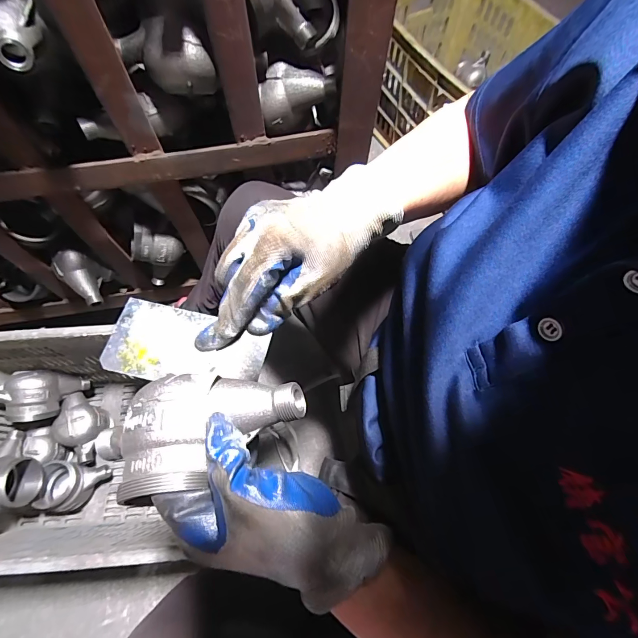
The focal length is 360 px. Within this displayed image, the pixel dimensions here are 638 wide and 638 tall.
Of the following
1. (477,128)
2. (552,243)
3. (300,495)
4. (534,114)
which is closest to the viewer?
(552,243)

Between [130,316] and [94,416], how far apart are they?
0.894 ft

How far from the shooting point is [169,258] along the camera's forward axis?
2.066 feet

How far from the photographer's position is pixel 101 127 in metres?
0.43

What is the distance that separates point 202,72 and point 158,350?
1.205 feet

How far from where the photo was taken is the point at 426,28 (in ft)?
3.40

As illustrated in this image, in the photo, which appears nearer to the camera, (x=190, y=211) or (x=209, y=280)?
(x=190, y=211)

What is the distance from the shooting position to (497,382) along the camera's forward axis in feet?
0.60

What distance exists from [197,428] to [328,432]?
57.0 centimetres

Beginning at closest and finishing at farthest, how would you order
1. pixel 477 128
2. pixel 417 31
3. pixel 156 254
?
pixel 477 128 < pixel 156 254 < pixel 417 31

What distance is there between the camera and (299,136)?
1.560 feet

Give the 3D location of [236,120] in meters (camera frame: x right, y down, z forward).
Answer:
(-0.100, -0.239, 0.440)

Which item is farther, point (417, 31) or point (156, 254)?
point (417, 31)

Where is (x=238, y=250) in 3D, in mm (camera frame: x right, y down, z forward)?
(-54, -46, 244)

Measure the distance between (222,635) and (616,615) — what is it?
0.31 m

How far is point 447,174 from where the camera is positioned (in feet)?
1.05

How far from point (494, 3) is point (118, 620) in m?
1.62

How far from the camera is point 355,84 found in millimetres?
418

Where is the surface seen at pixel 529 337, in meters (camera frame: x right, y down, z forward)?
(0.103, 0.009, 0.172)

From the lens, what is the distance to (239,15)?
34.6cm

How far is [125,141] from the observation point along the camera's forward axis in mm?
436

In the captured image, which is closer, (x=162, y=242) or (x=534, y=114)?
(x=534, y=114)

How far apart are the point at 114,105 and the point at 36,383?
505mm
